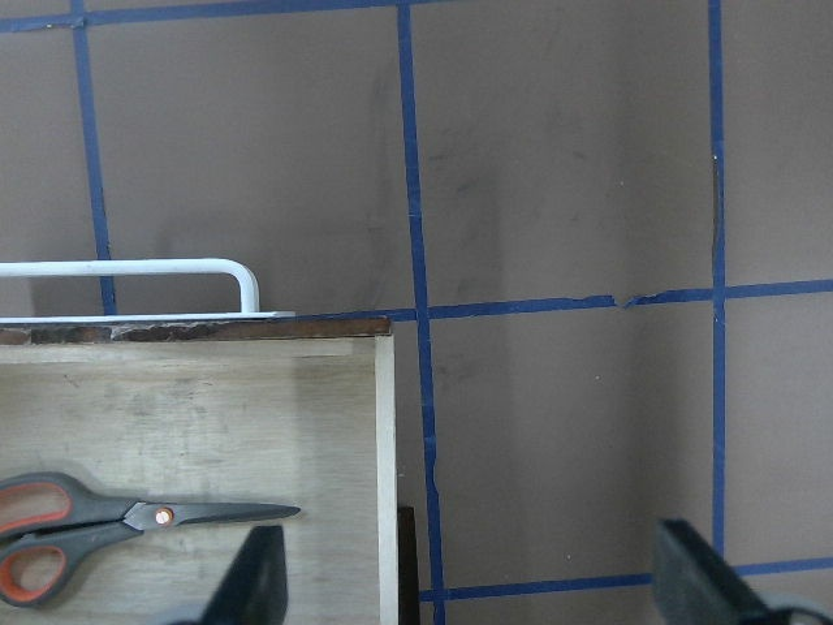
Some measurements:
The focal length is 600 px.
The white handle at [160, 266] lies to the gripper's left.
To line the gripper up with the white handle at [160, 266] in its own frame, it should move 15.5 centimetres left and 6.8 centimetres up.
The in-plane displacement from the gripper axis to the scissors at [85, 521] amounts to 21.2 centimetres left and 8.4 centimetres down.
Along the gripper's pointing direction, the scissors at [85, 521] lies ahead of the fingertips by 19.3 centimetres.
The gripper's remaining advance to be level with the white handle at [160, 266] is 17.8 centimetres.
